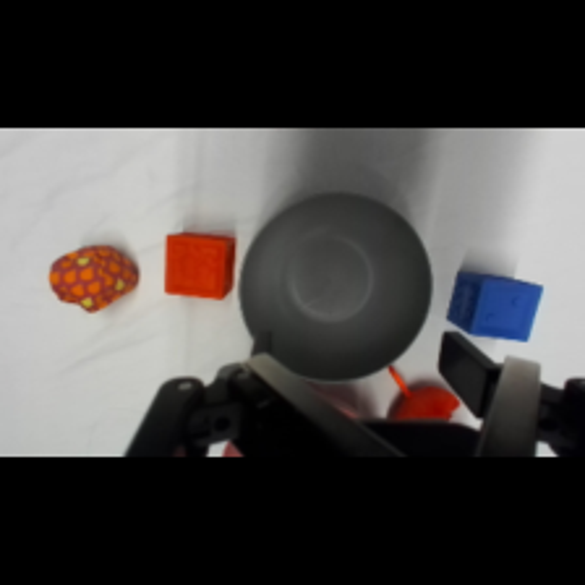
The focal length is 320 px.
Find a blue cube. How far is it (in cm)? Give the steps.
Position in the image: (494, 306)
Endpoints: (488, 335), (500, 276)
Size in the image = √((500 − 488)² + (335 − 276)²) = 60 px
Real size ≈ 5.6 cm
Distance = focal length × real size ÷ size in the image = 320 × 5.6 ÷ 60 = 29.9 cm
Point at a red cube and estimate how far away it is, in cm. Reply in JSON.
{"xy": [199, 265], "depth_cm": 28.9}
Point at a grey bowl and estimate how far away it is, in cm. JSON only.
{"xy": [335, 285], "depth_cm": 33.8}
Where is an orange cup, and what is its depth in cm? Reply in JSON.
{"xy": [424, 398], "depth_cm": 33.4}
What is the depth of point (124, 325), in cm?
35.2
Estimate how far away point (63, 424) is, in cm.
37.7
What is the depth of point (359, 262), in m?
0.33
